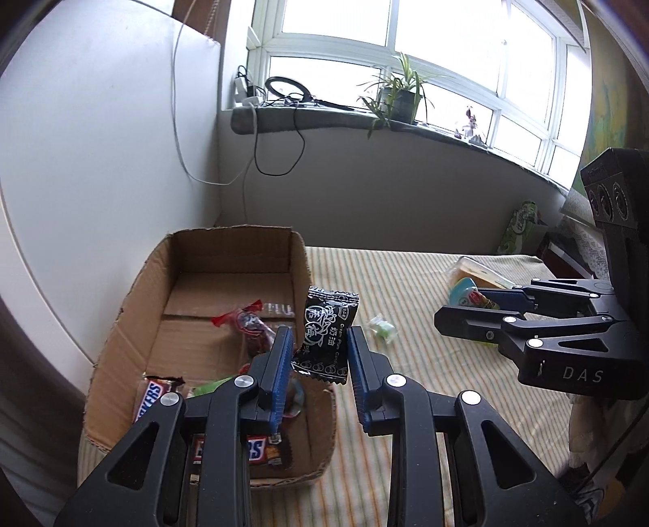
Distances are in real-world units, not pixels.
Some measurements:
Quick check: how far is the spot at pixel (331,73) from the spot at pixel (343,223)? about 100.3 cm
Between the spot at pixel (168,115) and the spot at pixel (370,181), which is at greater depth? the spot at pixel (370,181)
Where in the image do you see the open cardboard box, and how far from the camera (in cm)? (122,324), 16.3 cm
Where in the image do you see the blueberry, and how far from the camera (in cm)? not in view
Point to a red-wrapped snack, then give the depth in cm. (248,324), 20.6 cm
